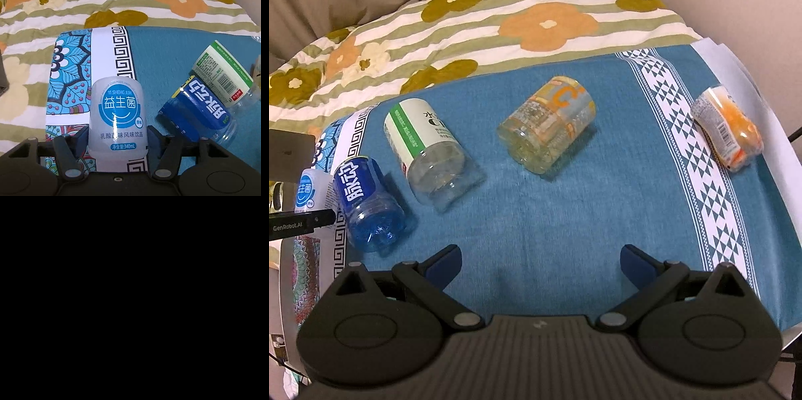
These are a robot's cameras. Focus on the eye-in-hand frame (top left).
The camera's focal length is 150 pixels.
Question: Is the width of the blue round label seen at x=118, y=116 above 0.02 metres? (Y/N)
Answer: Y.

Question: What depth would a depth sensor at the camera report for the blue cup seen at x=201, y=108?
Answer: The camera is 0.137 metres from the blue cup seen at x=201, y=108.

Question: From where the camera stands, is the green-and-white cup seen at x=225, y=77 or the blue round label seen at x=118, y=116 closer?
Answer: The blue round label is closer to the camera.

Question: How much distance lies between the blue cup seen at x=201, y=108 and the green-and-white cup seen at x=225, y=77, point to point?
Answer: About 0.072 metres.

